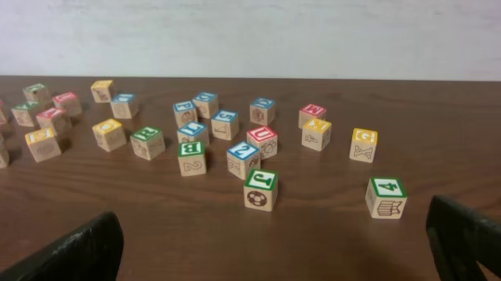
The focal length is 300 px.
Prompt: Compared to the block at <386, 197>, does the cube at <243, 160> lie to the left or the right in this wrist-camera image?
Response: Left

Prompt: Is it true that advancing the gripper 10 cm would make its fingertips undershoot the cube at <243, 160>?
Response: Yes

